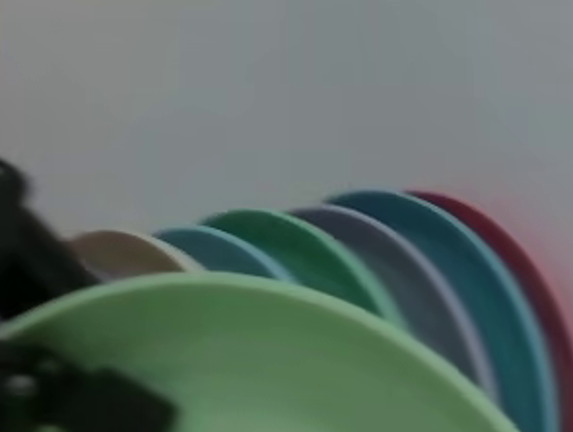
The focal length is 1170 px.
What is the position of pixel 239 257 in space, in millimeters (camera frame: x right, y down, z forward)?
(-18, 16, 454)

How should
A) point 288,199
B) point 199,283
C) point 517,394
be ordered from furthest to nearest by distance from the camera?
point 288,199, point 517,394, point 199,283

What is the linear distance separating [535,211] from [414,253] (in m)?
0.059

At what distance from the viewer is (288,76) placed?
0.607m

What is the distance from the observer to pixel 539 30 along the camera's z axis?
49.6cm

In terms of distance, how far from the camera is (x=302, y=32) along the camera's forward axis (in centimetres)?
59.5

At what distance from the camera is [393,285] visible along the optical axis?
500 millimetres

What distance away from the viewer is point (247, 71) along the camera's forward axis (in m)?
0.627

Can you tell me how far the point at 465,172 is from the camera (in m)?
0.536

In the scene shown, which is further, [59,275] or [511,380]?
[511,380]

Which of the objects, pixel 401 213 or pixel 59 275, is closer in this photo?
pixel 59 275

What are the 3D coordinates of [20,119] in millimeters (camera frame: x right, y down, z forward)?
(-175, -64, 784)

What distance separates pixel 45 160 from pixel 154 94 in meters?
0.121

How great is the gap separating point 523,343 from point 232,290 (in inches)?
8.68

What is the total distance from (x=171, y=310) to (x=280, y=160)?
0.325 meters

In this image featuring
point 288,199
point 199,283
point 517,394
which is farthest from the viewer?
point 288,199

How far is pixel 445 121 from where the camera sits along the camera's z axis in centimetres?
53.9

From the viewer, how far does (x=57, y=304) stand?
29.9 centimetres

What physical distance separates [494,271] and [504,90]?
0.082 meters

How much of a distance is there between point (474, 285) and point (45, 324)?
24.4 cm

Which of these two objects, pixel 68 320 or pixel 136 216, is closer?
pixel 68 320

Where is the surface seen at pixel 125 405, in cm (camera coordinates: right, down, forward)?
(-4.1, 4.8, 30.5)

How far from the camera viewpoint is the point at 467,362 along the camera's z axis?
18.90 inches
